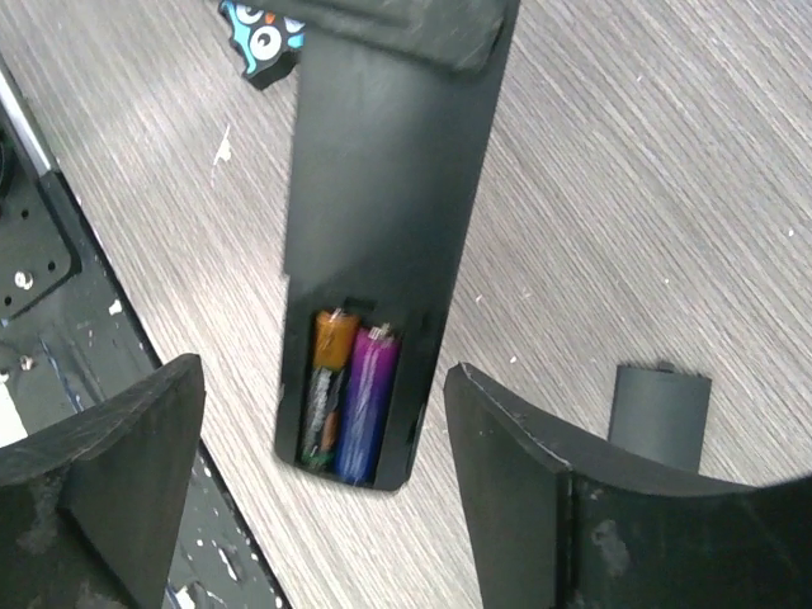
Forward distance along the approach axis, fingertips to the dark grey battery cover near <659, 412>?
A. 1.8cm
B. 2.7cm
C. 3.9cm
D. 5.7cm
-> C
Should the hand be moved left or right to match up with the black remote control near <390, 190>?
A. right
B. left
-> A
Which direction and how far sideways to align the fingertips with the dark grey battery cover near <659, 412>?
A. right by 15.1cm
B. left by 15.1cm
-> A
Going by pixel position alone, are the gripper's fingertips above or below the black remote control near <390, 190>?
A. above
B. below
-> B
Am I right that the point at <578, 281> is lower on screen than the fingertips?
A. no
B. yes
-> A
